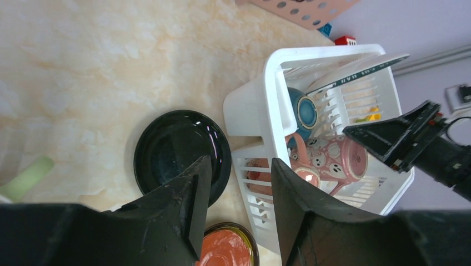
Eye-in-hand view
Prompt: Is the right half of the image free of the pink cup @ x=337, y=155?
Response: No

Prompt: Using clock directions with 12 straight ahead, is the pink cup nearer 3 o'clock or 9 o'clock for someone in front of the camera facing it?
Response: 9 o'clock

